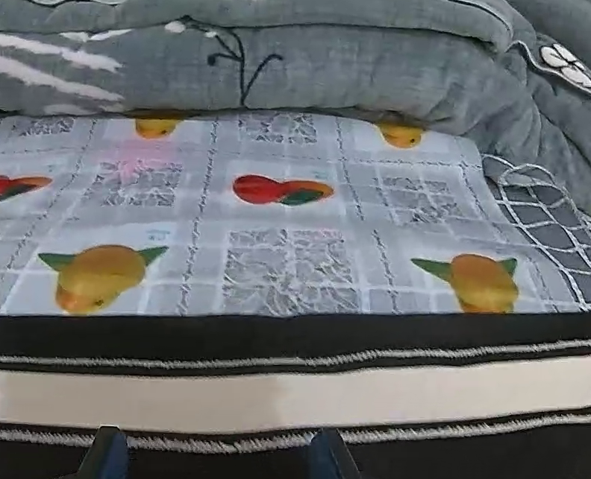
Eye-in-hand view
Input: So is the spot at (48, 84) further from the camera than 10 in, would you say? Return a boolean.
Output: true
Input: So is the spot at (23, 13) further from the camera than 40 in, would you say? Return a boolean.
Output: false
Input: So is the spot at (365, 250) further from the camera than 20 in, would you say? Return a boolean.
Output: false
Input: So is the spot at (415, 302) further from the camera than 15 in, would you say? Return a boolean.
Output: false
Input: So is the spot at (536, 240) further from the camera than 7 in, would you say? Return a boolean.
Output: true
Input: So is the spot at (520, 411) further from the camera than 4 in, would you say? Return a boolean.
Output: true
